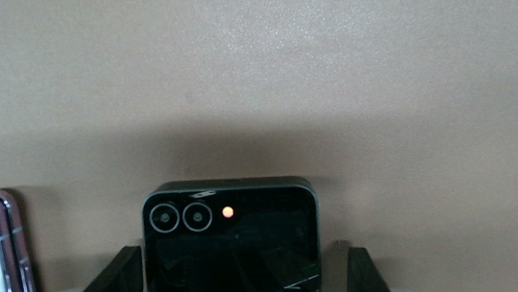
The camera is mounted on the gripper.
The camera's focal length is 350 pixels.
**Question:** Is moving up or moving down in the wrist cam view what aims the gripper at the small black phone seen at (233, 254)? Reply in plain English.
**Answer:** It has to go up to point at the small black phone seen at (233, 254).

**Question:** how far is the pale lilac-white phone seen at (0, 254) away from the gripper tips
Reply in plain English.
**Answer:** It measures 0.100 metres.

**Question:** What lateral offset do the fingertips have to make up to be aligned with the small black phone seen at (233, 254)? Reply in plain English.
**Answer:** Around 0.003 metres left.

